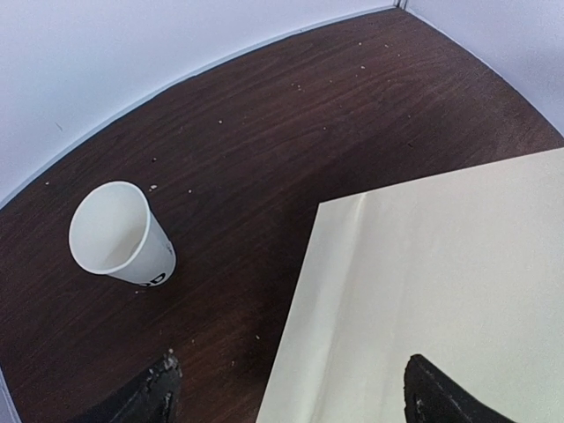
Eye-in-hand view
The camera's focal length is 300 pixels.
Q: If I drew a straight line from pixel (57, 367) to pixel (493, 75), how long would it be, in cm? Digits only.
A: 96.1
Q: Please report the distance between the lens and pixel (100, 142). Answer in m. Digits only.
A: 0.405
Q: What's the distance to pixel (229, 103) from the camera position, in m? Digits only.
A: 0.436
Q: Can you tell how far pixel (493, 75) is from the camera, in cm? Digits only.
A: 52.0
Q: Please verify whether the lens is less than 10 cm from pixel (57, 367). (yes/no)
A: No.
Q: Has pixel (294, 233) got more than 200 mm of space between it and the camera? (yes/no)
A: Yes.
